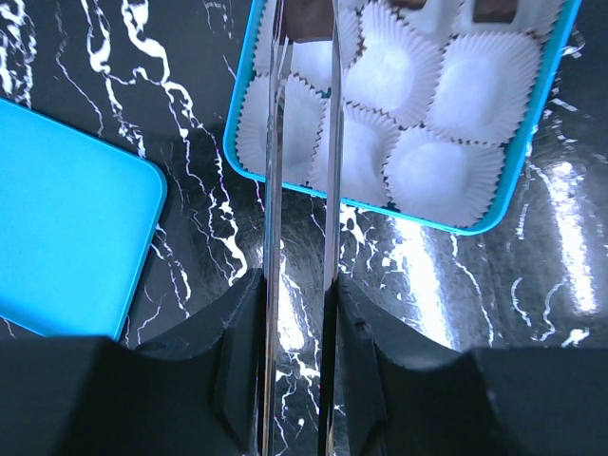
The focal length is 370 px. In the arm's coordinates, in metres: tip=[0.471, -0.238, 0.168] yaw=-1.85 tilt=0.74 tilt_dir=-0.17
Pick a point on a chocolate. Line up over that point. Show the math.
Chocolate: pixel (501, 16)
Where the gripper would land: (321, 232)
Error right in the picture ≈ 0.117 m
Error up in the picture ≈ 0.148 m
Picture right, in the arm's axes = (cos(yaw), sin(yaw)) = (cos(-1.85), sin(-1.85)) = (-0.276, -0.961)
Picture up, in the arm's axes = (-sin(yaw), cos(yaw)) = (0.961, -0.276)
Move = error right × picture right + error up × picture up = 0.117 × (-0.276, -0.961) + 0.148 × (0.961, -0.276) = (0.110, -0.153) m
New position = tip + move = (0.471, -0.238) + (0.110, -0.153) = (0.581, -0.391) m
Distance to move = √(0.110² + (-0.153)²) = 0.188 m
Already lined up (within 0.02 m)? 0.188 ≥ 0.02, so no
